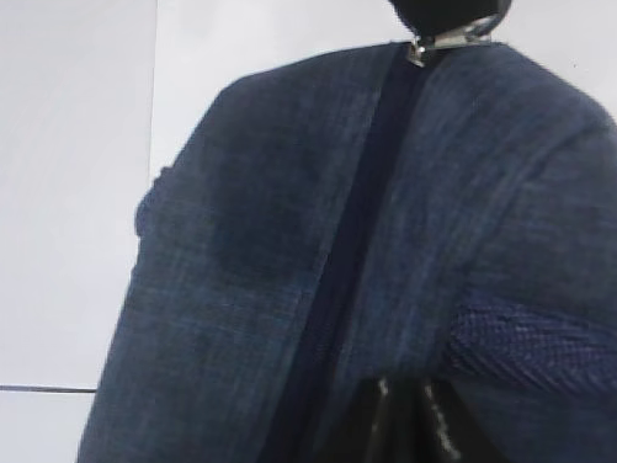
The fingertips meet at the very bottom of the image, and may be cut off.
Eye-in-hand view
(1) Report fingertip-to-handle strap @ column 588, row 357 range.
[a] 2.2 centimeters
[b] 4.2 centimeters
Solution: b
